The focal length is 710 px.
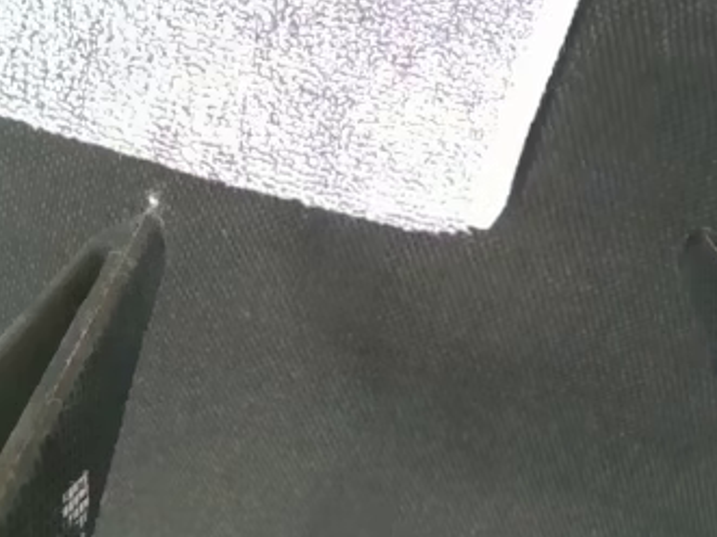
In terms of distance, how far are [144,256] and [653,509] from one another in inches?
7.07

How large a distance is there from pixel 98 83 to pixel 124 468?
12.0 cm

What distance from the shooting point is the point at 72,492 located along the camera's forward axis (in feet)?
0.290

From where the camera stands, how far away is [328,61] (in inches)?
6.00

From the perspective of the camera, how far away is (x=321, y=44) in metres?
0.151

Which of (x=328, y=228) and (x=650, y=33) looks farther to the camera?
(x=328, y=228)

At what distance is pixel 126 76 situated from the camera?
15.5 cm

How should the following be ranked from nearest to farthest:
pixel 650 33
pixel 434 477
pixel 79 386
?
pixel 79 386 → pixel 650 33 → pixel 434 477

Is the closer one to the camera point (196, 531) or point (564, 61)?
point (564, 61)

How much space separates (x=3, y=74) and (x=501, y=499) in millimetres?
178

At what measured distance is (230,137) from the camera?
0.527 ft

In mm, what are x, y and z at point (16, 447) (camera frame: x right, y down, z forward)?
(-38, 20, 79)

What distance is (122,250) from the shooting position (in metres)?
0.114

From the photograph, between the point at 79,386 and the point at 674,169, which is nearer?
the point at 79,386

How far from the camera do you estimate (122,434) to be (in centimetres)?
21.0

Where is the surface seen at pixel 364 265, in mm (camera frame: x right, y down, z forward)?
(2, -1, 179)

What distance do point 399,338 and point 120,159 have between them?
0.275ft

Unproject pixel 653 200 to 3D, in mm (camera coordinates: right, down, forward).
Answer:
(71, -16, 167)

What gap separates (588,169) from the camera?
164 mm

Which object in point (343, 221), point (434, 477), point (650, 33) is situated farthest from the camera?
point (434, 477)

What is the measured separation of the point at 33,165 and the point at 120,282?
0.265ft

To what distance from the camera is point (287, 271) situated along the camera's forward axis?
0.181 metres

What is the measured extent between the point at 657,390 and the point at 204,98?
5.61 inches
